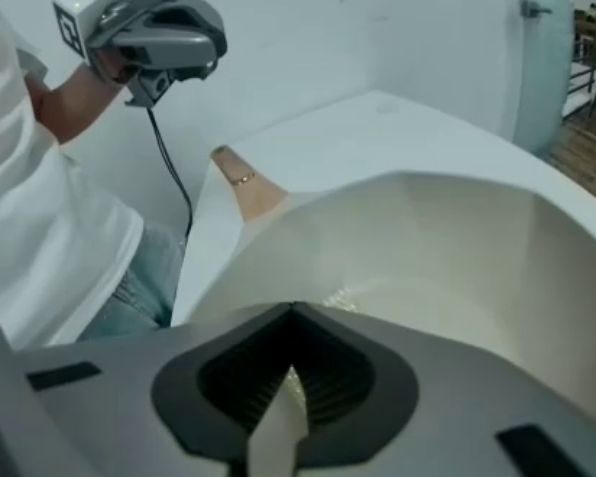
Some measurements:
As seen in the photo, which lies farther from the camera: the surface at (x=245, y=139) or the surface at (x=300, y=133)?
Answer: surface at (x=245, y=139)
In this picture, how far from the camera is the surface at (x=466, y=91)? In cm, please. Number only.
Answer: 66.7
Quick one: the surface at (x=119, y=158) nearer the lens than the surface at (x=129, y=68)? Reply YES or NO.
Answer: NO.
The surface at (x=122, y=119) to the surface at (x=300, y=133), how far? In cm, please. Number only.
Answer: 55.6
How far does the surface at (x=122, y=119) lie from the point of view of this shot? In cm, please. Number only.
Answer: 49.3
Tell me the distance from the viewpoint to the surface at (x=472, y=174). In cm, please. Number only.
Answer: 27.6
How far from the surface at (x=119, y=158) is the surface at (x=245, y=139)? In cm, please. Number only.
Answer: 43.6
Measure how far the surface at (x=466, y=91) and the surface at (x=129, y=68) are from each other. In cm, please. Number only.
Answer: 114.4
